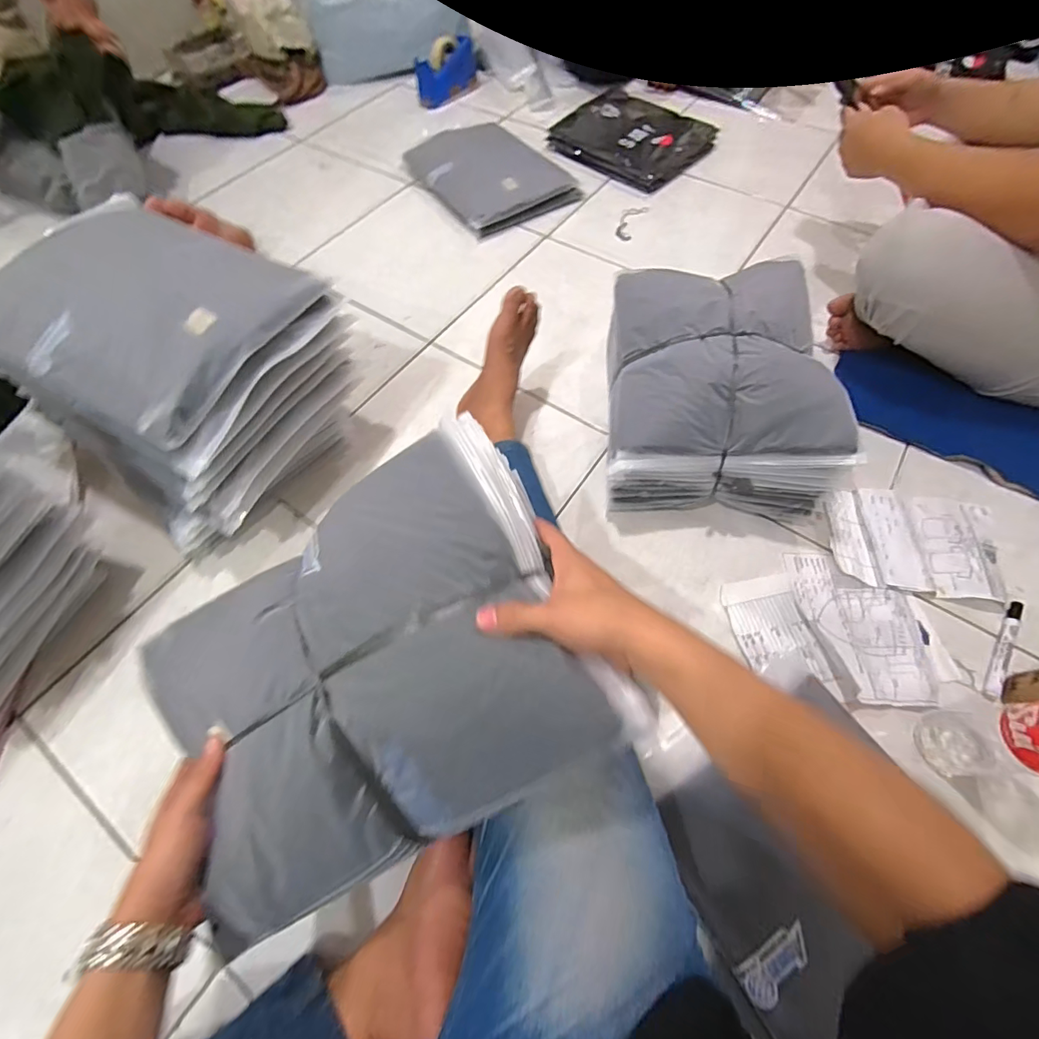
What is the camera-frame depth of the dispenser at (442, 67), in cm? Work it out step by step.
Opposite edges: (440, 37), (440, 106)
Actual span across the view ≈ 18.2 cm
Span in pixels = 106 - 37 = 69 px
Focal length ≈ 450 px
Depth = focal length × actual span / span in pixels = 450 × 18.2 / 69 = 118.7 cm
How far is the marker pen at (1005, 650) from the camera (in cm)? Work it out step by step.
Opposite edges: (1018, 600), (989, 699)
Actual span across the view ≈ 13.3 cm
Span in pixels = √((1018 - 989)² + (699 - 600)²) = 103 px
Depth = focal length × actual span / span in pixels = 450 × 13.3 / 103 = 58.1 cm
